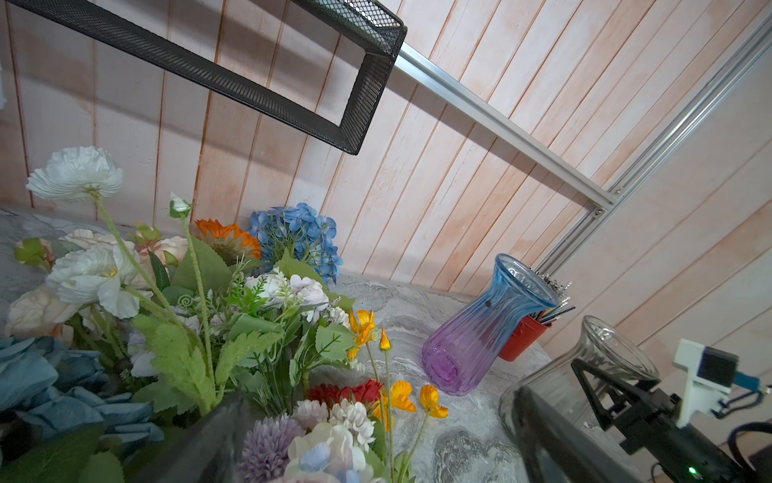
Suppose the image is rotated so its right edge becomes the top edge. Would the leaf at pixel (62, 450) be above or below the tinted vase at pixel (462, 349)? -> Below.
If a laser pointer held at the tinted vase put its dot on the leaf, in which direction across the image was it shining, right or left? -> Left.
If they were exactly equal in size, which would fill more of the frame: the tinted vase or the leaf? -> The leaf.
